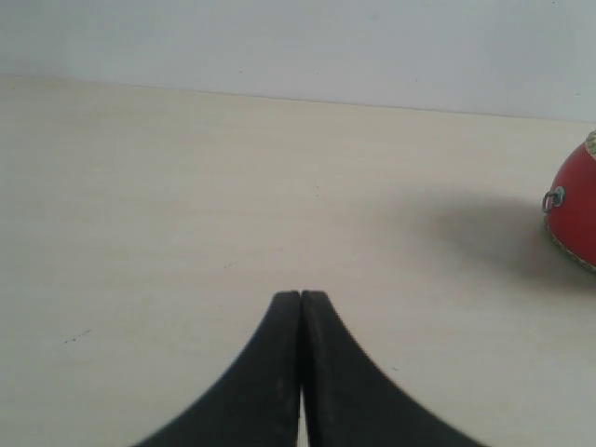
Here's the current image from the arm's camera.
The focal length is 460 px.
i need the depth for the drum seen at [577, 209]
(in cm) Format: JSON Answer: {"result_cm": 39.8}
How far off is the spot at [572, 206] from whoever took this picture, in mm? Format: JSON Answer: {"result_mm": 404}
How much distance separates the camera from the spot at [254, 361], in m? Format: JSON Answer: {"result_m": 0.082}
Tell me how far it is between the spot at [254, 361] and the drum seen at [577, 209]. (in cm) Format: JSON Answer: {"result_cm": 40.2}
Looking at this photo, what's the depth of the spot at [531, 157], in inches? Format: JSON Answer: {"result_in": 23.5}
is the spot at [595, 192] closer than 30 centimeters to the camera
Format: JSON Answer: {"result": false}
